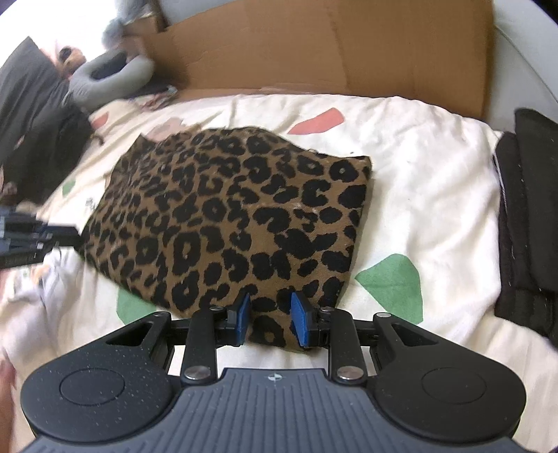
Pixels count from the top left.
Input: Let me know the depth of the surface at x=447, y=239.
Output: 17.2 centimeters
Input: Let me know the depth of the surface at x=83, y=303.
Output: 20.4 centimeters
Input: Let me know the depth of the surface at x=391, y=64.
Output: 30.5 centimeters
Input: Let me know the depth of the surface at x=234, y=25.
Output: 41.8 centimeters
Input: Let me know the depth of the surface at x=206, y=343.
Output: 7.4 centimeters
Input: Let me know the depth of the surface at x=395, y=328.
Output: 8.4 centimeters
